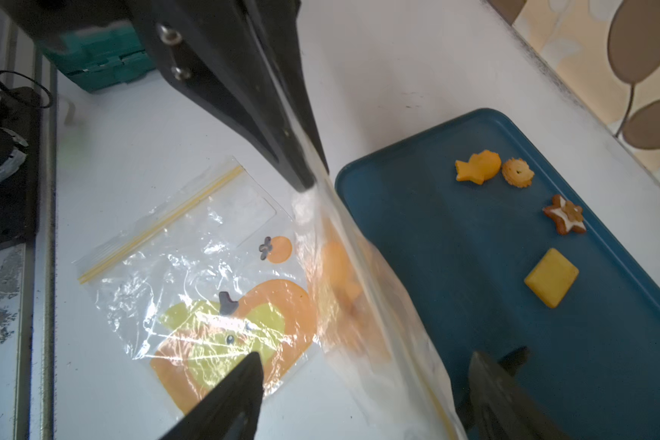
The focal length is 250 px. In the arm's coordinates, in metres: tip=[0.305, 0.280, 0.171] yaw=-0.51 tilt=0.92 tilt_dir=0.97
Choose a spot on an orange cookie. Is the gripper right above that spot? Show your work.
Orange cookie: pixel (517, 172)
Spot straight below the gripper: (344, 359)
Gap right in the image ≈ 0.211 m
Gap up in the image ≈ 0.200 m
Image right, in the arm's axes = (cos(yaw), sin(yaw)) = (cos(-0.51), sin(-0.51)) = (0.873, -0.488)
Image up, in the arm's axes = (-sin(yaw), cos(yaw)) = (0.488, 0.873)
Move = gap right × image right + gap up × image up = 0.211 × (0.873, -0.488) + 0.200 × (0.488, 0.873) = (0.282, 0.072) m
New position = tip + move = (0.305, 0.280) + (0.282, 0.072) = (0.587, 0.352) m
Length of the move = √(0.282² + 0.072²) = 0.291 m
Lined up (within 0.02 m)? 0.291 ≥ 0.02, so no
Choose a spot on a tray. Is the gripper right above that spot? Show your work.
Tray: pixel (620, 372)
Spot straight below the gripper: (344, 359)
Gap right in the image ≈ 0.268 m
Gap up in the image ≈ -0.010 m
Image right, in the arm's axes = (cos(yaw), sin(yaw)) = (cos(-0.51), sin(-0.51)) = (0.873, -0.488)
Image up, in the arm's axes = (-sin(yaw), cos(yaw)) = (0.488, 0.873)
Move = gap right × image right + gap up × image up = 0.268 × (0.873, -0.488) + (-0.010) × (0.488, 0.873) = (0.229, -0.140) m
New position = tip + move = (0.305, 0.280) + (0.229, -0.140) = (0.534, 0.140) m
Length of the move = √(0.229² + (-0.140)²) = 0.268 m
Lined up (within 0.02 m)? 0.268 ≥ 0.02, so no
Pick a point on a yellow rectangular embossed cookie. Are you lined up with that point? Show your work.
Yellow rectangular embossed cookie: pixel (550, 279)
Spot straight below the gripper: (344, 359)
Gap right in the image ≈ 0.214 m
Gap up in the image ≈ 0.072 m
Image right, in the arm's axes = (cos(yaw), sin(yaw)) = (cos(-0.51), sin(-0.51)) = (0.873, -0.488)
Image up, in the arm's axes = (-sin(yaw), cos(yaw)) = (0.488, 0.873)
Move = gap right × image right + gap up × image up = 0.214 × (0.873, -0.488) + 0.072 × (0.488, 0.873) = (0.222, -0.042) m
New position = tip + move = (0.305, 0.280) + (0.222, -0.042) = (0.527, 0.238) m
Length of the move = √(0.222² + (-0.042)²) = 0.226 m
Lined up (within 0.02 m)? 0.226 ≥ 0.02, so no
